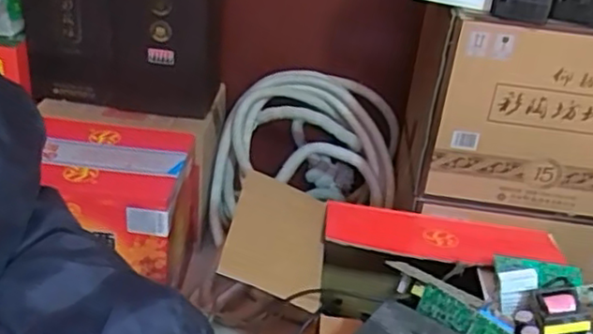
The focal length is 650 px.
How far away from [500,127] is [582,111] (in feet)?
0.40

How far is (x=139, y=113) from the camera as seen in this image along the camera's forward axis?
1.29 meters

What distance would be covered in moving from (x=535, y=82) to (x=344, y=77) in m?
0.52

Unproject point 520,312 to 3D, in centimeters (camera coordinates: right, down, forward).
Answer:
(25.3, 16.4, 73.6)

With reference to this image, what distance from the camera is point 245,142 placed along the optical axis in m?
1.34

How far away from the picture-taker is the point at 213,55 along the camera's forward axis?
137.8 cm

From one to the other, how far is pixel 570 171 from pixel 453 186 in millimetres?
181

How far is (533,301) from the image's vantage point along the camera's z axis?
76.0cm

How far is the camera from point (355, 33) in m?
1.32

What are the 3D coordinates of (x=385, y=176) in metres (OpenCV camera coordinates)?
(0.186, 0.020, 1.358)

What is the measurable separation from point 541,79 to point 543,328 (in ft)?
1.32

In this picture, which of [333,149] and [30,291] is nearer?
[30,291]

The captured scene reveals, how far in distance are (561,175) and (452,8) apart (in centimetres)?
32.6

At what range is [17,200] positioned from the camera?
307 millimetres

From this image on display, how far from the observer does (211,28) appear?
4.326 feet

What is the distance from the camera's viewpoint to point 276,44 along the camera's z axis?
1.42 metres

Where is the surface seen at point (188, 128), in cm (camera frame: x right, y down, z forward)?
(-21.2, -7.7, 127.8)

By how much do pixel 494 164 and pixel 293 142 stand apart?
52.7 cm

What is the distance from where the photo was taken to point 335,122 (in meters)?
1.36
